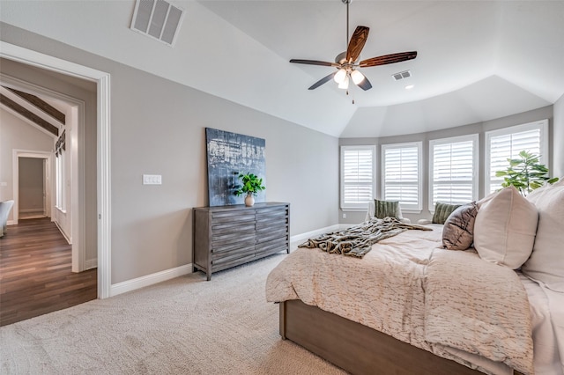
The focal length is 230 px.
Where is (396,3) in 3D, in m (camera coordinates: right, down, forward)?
(1.18, -1.90, 2.40)

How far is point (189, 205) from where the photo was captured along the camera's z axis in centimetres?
330

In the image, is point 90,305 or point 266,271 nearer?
point 90,305

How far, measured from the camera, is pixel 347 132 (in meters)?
6.30

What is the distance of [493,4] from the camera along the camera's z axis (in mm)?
2387

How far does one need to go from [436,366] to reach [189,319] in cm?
192

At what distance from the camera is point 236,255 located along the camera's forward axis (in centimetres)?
331

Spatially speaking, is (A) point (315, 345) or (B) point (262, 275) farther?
(B) point (262, 275)

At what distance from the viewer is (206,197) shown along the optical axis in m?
3.49

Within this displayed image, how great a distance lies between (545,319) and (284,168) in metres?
4.08

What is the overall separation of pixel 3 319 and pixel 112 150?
5.95 feet

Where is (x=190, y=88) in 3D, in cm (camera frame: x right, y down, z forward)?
(-128, -139, 327)

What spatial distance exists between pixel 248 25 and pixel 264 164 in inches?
84.4

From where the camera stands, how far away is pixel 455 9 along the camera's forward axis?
8.10 ft

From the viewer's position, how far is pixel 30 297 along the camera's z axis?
8.31 feet

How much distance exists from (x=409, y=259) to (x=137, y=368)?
198 centimetres

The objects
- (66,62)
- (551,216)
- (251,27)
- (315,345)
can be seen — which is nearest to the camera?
(551,216)

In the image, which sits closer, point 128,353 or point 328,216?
point 128,353

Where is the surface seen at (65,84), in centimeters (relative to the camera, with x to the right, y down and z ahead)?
(-290, -139, 313)

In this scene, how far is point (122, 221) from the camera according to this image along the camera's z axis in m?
2.68

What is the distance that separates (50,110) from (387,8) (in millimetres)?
6694

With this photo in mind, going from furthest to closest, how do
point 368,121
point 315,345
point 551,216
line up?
point 368,121 → point 315,345 → point 551,216

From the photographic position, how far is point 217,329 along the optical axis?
2.01 metres
